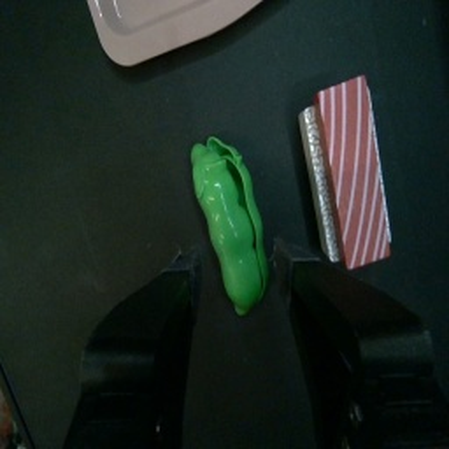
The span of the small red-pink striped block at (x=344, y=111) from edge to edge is 3 cm.
